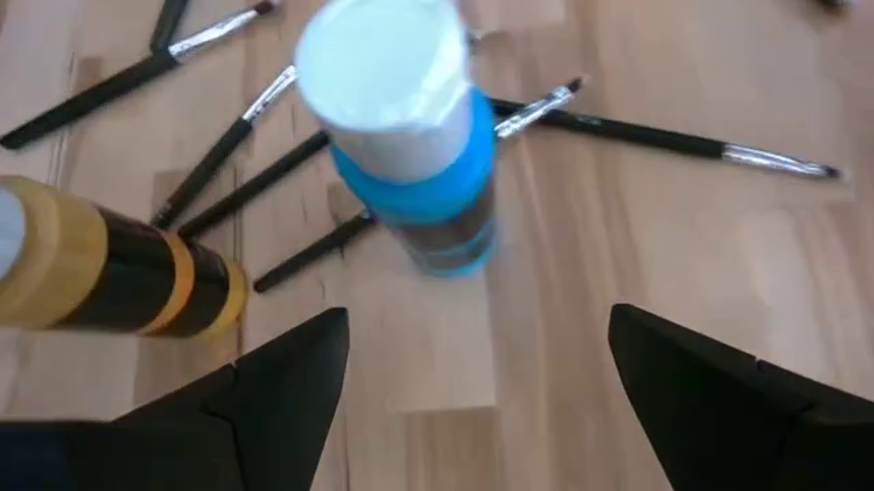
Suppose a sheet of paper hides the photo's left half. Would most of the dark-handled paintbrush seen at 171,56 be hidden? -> yes
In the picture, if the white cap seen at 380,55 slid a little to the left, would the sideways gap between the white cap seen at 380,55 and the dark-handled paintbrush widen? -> no
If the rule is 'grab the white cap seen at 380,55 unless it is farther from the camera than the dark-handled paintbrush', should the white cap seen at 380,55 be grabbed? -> yes
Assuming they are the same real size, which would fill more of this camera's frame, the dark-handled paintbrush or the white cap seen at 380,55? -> the white cap
